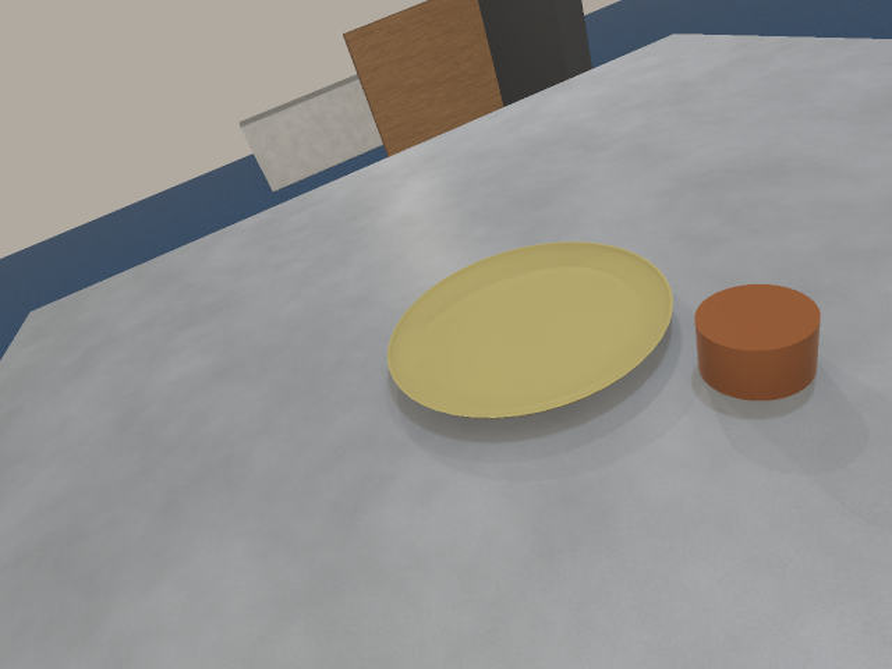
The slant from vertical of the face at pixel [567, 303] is 90 degrees.
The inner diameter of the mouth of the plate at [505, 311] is 13.2 cm.
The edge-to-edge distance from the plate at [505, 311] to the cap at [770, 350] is 1.3 cm.
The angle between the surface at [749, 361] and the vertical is 0 degrees.
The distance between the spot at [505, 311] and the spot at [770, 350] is 12.9 cm.
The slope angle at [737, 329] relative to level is 0 degrees.
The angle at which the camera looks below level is 33 degrees.
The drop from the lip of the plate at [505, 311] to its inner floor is 0.8 cm.
